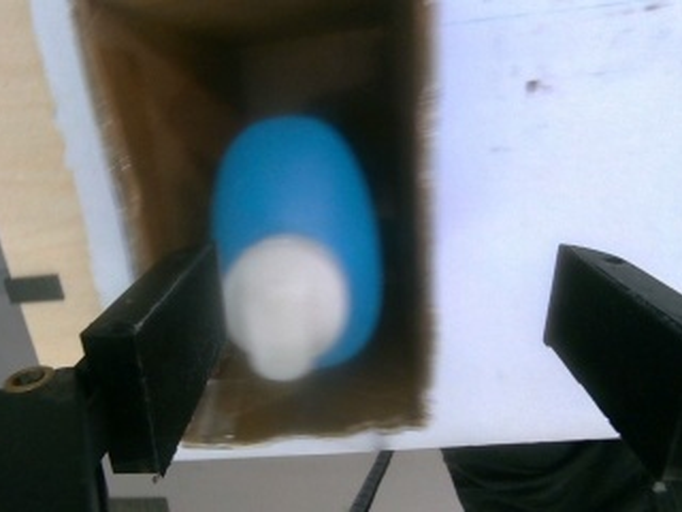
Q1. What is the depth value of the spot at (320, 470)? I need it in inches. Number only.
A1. 42.6

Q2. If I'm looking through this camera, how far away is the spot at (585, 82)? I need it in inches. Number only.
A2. 10.9

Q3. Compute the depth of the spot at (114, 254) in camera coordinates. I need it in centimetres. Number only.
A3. 33.7

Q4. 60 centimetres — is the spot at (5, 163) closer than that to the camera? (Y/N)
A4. Y

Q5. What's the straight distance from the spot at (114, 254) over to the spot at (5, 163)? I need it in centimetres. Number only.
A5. 10.0

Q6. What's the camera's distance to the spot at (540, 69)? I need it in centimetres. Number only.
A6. 27.6

